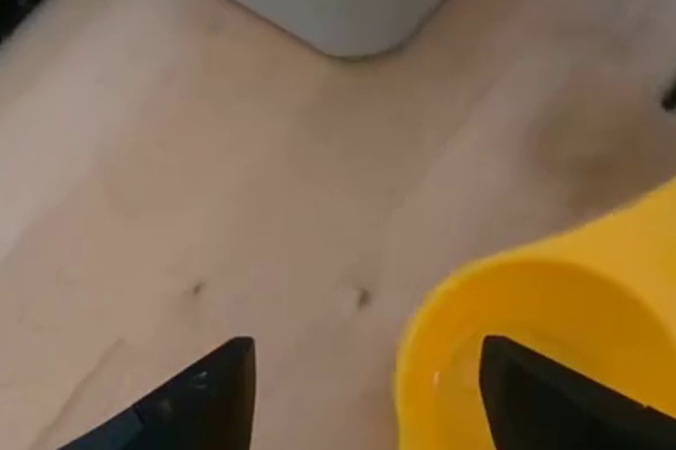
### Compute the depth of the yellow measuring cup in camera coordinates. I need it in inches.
approx. 4.7 inches

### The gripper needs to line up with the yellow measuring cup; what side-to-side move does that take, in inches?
2.4 inches right

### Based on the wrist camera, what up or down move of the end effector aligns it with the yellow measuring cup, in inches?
0.4 inches up

